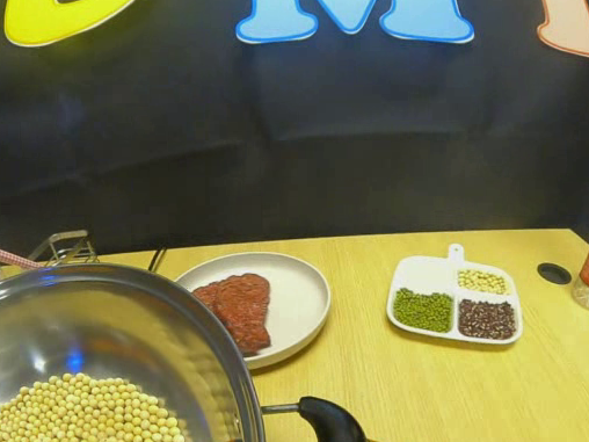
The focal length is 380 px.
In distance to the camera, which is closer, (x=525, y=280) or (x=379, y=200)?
(x=525, y=280)

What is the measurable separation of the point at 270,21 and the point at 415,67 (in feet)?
0.73

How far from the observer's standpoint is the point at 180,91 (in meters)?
0.52

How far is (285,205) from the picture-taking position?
23.56 inches

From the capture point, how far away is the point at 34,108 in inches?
19.84

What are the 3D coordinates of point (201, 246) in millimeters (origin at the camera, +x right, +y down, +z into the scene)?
(-162, 47, 633)

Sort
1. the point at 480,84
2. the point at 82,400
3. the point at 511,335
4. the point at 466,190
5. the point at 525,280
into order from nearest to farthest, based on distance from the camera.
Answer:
the point at 82,400, the point at 511,335, the point at 525,280, the point at 480,84, the point at 466,190

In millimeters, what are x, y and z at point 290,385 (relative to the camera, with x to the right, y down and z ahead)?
(-4, 177, 323)

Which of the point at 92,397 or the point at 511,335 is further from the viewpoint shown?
the point at 511,335

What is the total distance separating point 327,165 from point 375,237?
15.1 cm

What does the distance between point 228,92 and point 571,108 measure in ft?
1.90

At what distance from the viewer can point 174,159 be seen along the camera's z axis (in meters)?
0.56

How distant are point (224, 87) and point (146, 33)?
16.6 cm

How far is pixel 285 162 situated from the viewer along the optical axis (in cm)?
56.9

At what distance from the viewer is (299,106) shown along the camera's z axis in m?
0.53

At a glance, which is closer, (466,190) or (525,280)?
(525,280)

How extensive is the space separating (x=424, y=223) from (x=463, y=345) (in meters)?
0.30

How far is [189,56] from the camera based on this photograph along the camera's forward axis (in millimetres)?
492

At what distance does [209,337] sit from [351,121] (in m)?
0.46

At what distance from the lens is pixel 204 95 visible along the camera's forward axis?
520 millimetres

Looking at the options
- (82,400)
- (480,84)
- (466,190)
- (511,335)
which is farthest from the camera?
(466,190)

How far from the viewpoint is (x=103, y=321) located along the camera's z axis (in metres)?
0.21

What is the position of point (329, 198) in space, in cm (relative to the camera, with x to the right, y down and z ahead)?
(5.6, -4.1, 59.3)
